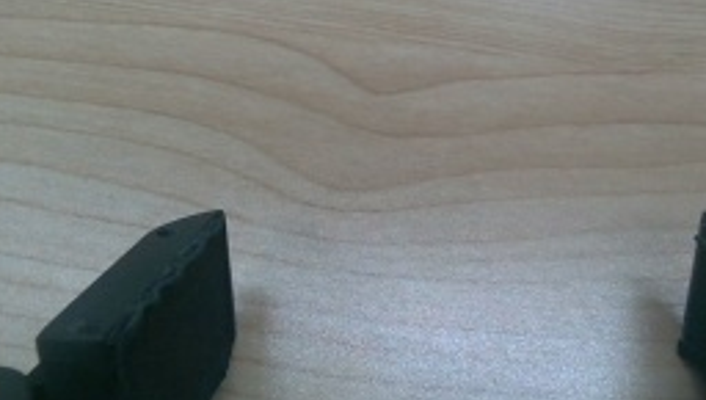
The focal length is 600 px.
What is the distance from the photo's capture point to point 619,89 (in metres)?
0.13

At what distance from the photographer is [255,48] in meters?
0.14

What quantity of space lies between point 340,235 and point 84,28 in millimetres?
82

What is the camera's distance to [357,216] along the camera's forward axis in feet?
0.38

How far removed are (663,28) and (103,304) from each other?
130 mm

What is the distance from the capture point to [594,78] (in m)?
0.13

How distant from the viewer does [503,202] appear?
0.12m

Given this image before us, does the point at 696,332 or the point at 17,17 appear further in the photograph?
the point at 17,17

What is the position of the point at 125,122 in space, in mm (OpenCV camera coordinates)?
(-48, -16, 132)

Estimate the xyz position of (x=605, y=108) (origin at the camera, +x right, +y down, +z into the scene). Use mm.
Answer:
(54, -20, 125)

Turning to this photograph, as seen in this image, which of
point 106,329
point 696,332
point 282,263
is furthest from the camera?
point 282,263

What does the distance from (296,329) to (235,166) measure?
3.7 centimetres

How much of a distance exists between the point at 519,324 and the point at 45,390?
0.07 m

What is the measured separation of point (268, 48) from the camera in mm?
139

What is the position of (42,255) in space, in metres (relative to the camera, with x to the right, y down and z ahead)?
(-0.058, 0.010, 0.118)

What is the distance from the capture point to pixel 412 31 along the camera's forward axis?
139 millimetres

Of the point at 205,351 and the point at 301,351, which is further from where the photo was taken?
the point at 301,351

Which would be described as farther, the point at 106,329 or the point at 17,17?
the point at 17,17

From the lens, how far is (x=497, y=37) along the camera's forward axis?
0.14 m

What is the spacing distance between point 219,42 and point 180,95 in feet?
0.05

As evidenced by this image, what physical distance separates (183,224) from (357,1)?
0.262 feet

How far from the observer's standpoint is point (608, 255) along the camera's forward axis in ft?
0.36

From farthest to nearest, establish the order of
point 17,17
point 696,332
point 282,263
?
1. point 17,17
2. point 282,263
3. point 696,332
